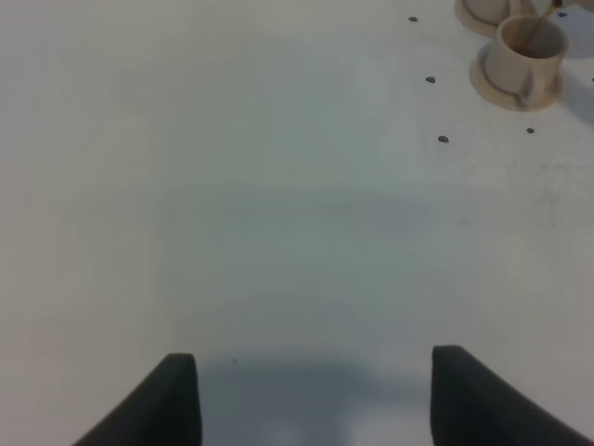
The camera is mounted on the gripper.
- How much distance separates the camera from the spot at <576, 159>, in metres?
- Around 0.420 m.
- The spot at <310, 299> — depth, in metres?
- Around 0.352 m.
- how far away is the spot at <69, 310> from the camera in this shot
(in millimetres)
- Around 340 mm.
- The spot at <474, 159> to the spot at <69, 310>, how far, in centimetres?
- Around 29.5 cm.
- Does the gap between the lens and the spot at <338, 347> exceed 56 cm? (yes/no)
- No.
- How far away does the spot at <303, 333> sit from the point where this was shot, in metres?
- Around 0.340 m.
